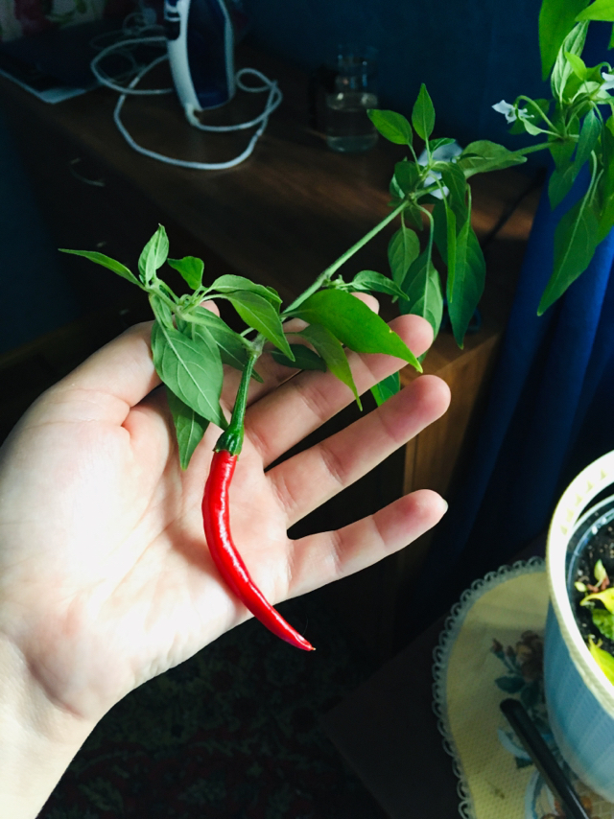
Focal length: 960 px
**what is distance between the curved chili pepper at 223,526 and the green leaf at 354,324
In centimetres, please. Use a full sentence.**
The Euclidean distance from the curved chili pepper at 223,526 to the green leaf at 354,324 measures 8 centimeters.

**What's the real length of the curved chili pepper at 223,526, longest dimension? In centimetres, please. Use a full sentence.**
The estimate for the length of the curved chili pepper at 223,526 is 9 centimeters.

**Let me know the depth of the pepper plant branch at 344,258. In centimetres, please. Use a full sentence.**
The camera depth at the pepper plant branch at 344,258 is 31 centimeters.

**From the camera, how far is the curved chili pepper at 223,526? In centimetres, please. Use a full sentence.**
The z-distance from the camera to the curved chili pepper at 223,526 is 31 centimeters.

